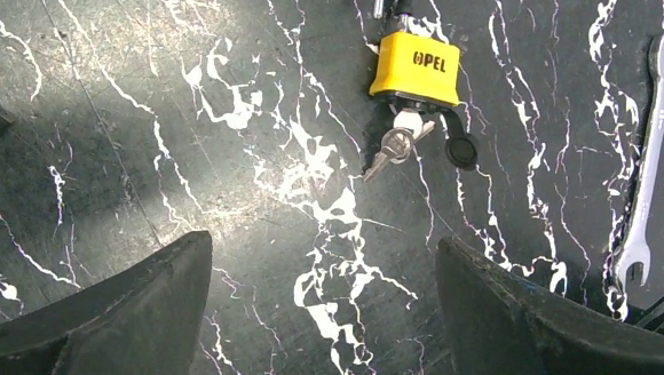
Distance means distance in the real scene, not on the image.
If I drew a straight line from the point at (345, 189) to the point at (595, 207), how long would it be? Reply in plain English.
The distance from the point at (345, 189) to the point at (595, 207) is 23.7cm.
What's the depth to the point at (345, 189)? Reply in plain English.
The point at (345, 189) has a depth from the camera of 29.4cm.
what depth is the point at (332, 161) at
Reply in plain English.
From the viewpoint of this photo, the point at (332, 161) is 28.7cm away.
What is the depth value of the point at (246, 246)? Reply in plain English.
The point at (246, 246) appears at a camera distance of 27.1cm.
